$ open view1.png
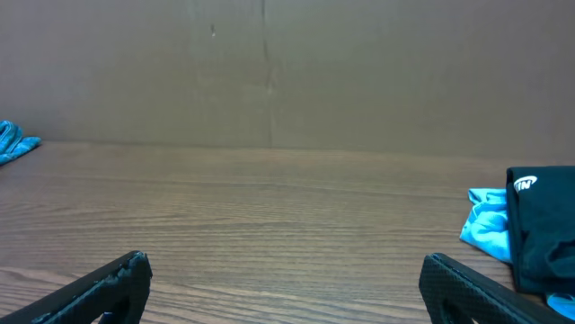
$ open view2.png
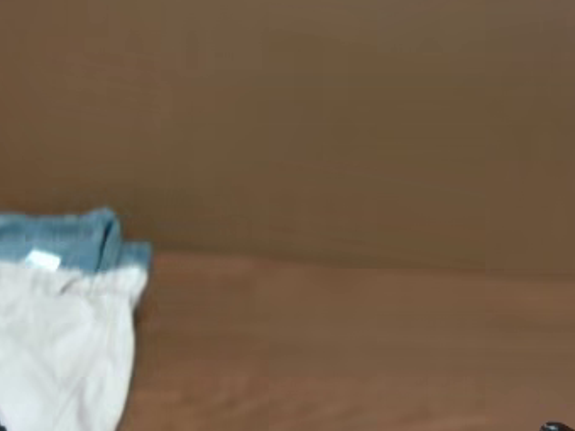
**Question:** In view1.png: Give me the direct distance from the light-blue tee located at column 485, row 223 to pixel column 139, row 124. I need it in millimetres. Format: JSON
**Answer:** {"answer_mm": 685}

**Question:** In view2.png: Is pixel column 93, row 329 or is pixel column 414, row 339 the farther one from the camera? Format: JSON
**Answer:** {"answer": "pixel column 414, row 339"}

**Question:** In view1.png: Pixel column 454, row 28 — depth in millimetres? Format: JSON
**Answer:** {"answer_mm": 499}

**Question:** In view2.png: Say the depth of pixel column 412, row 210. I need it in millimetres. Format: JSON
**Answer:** {"answer_mm": 614}

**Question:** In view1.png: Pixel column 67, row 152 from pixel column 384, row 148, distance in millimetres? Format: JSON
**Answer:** {"answer_mm": 711}

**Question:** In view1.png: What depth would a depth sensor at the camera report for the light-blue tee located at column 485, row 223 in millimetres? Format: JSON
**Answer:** {"answer_mm": 365}

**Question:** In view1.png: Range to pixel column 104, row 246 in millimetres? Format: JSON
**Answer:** {"answer_mm": 375}

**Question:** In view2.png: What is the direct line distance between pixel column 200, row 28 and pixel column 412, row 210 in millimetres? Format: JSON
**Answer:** {"answer_mm": 295}

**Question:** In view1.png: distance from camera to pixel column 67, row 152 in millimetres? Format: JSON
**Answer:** {"answer_mm": 663}

